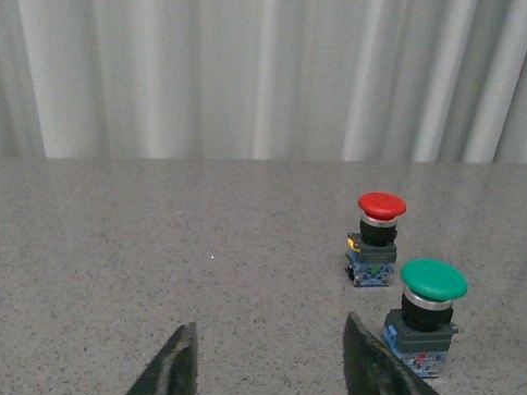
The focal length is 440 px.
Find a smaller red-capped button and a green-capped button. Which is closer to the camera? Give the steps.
Smaller red-capped button: pixel (381, 207), depth ≈ 34.4 cm
Green-capped button: pixel (432, 279), depth ≈ 25.9 cm
Depths: 25.9 < 34.4
Closer: green-capped button
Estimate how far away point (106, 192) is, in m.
0.55
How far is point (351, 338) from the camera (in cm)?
9.1
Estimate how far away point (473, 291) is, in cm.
37.3
